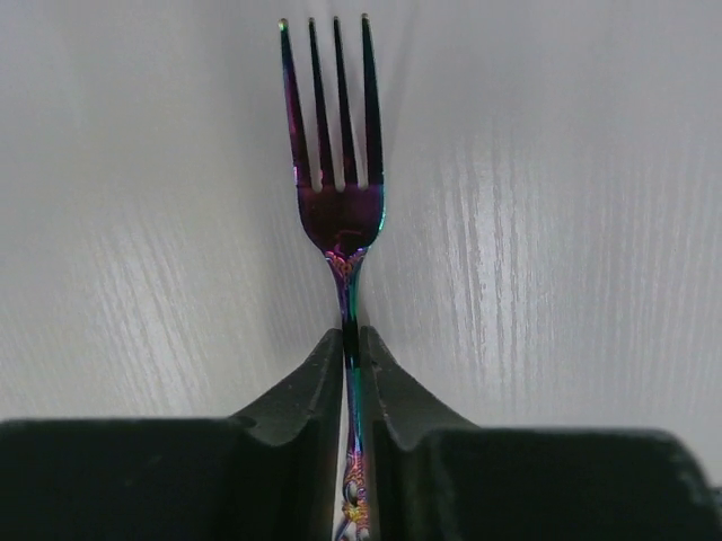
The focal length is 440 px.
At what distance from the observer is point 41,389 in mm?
153

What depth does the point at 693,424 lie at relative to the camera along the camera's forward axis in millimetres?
163

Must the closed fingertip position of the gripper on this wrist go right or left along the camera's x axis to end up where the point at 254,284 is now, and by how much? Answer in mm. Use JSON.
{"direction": "left", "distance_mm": 30}

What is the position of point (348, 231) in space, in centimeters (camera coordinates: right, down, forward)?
(-0.4, -1.3, 13.2)

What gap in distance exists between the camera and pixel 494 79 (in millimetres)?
124

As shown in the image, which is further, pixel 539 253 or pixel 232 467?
pixel 539 253

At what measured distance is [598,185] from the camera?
0.13 meters

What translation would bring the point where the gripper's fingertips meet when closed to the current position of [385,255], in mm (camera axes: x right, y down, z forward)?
(11, -26, -9)

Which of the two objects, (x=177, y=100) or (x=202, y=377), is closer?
(x=177, y=100)

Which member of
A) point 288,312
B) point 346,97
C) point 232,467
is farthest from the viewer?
point 288,312

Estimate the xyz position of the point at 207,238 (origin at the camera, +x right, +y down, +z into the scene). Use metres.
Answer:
(-0.048, -0.011, 0.137)

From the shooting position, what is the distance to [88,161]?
0.422ft

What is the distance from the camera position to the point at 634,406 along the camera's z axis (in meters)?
0.16

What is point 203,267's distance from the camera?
0.459ft

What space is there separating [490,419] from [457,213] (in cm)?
7.8

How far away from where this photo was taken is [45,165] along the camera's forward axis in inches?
5.07

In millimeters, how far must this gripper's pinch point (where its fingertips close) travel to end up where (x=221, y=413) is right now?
56

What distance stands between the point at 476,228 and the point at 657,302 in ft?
0.23

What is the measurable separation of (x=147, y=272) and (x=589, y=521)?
0.14 m

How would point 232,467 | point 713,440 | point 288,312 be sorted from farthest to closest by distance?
1. point 713,440
2. point 288,312
3. point 232,467

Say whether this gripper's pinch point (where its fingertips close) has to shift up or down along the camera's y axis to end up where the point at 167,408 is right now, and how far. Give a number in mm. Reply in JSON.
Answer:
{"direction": "down", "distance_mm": 28}

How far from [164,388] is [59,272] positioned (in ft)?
0.17

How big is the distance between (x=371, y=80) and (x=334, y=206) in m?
0.04

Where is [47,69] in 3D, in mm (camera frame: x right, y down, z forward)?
(-86, -57, 121)

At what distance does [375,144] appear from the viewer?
0.13 m

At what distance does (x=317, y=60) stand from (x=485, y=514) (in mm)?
119

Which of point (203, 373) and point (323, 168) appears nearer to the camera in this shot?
point (323, 168)
